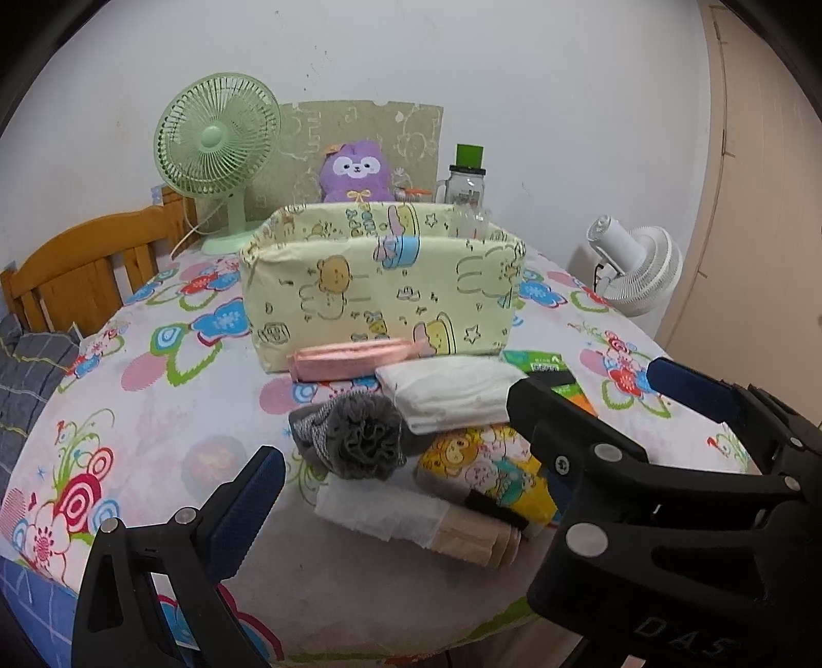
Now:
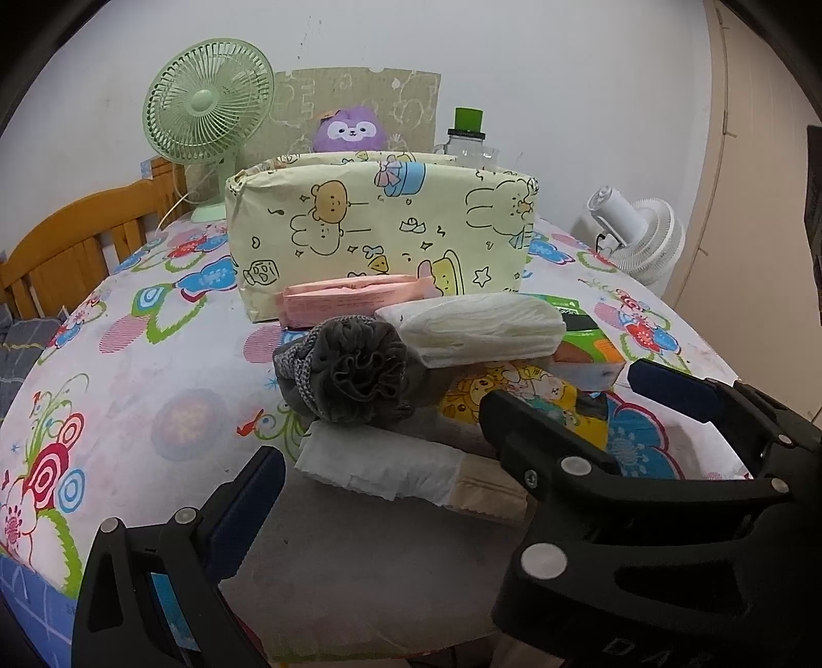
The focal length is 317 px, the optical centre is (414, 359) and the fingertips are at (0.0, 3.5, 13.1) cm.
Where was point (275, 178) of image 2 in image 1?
[284, 253]
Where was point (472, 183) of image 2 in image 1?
[463, 253]
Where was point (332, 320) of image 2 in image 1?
[340, 393]
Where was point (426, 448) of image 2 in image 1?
[417, 500]
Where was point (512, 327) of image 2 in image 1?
[485, 400]
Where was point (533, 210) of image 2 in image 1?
[522, 267]
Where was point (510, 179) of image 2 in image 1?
[499, 246]
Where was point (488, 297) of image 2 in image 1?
[471, 365]
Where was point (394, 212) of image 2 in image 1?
[392, 283]
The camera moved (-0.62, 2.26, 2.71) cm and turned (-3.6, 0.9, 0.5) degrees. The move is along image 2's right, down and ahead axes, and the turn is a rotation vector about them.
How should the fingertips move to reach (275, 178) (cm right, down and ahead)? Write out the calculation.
Same point in image 1: (284, 253)
Lens distortion: too large to triangulate
Depth ~ 13.3 cm
Right of the camera ~ -7.2 cm
Down from the camera ~ -9.4 cm
From the fingertips = (right, down, depth) - fingertips = (-7.2, -9.4, 13.3) - (0.0, 3.5, 13.1) = (-7.2, -12.9, 0.2) cm
Between the fingers? no
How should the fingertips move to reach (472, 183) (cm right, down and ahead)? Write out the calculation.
Same point in image 1: (463, 253)
Lens distortion: too large to triangulate
Depth ~ 16.3 cm
Right of the camera ~ 3.4 cm
Down from the camera ~ -10.3 cm
From the fingertips = (right, down, depth) - fingertips = (3.4, -10.3, 16.3) - (0.0, 3.5, 13.1) = (3.4, -13.8, 3.2) cm
Between the fingers? no
